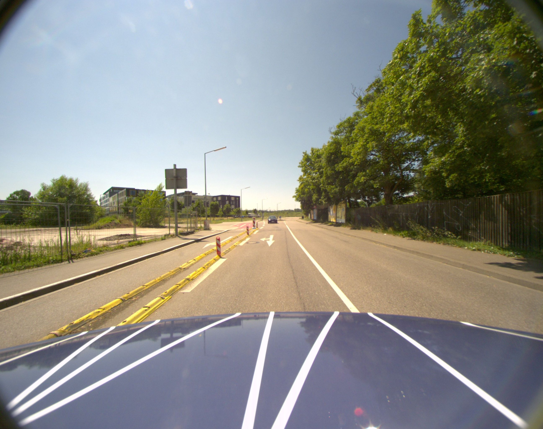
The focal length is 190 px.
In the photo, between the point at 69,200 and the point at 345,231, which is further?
the point at 69,200

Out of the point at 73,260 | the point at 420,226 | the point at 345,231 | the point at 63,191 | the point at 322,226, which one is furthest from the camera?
the point at 63,191

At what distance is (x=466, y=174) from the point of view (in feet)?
19.6

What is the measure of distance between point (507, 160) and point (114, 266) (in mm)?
11770

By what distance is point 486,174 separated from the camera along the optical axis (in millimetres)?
5499

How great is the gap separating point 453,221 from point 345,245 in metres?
4.64

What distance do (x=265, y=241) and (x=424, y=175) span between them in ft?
29.0

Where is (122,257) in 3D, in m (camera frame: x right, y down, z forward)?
(-6.13, 1.67, 7.77)

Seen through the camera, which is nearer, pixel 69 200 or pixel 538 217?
pixel 538 217

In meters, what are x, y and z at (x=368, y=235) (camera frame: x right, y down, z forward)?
(6.78, 1.30, 13.45)

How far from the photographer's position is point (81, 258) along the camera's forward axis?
7170 mm

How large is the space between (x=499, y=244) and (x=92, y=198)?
2022 inches

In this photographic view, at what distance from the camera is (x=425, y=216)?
10.0 meters

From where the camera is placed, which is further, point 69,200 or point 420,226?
point 69,200

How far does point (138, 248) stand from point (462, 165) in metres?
13.6

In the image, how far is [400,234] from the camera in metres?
11.2

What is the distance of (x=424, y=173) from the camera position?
884cm

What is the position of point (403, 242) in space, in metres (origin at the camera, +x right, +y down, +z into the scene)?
(6.86, 1.35, 10.00)

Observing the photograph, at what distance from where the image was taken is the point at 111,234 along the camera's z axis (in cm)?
1812

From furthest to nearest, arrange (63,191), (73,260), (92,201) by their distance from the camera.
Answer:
(92,201) → (63,191) → (73,260)

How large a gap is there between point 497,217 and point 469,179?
173cm

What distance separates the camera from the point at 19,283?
4.82 metres

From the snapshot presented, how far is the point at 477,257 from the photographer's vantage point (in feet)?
20.8
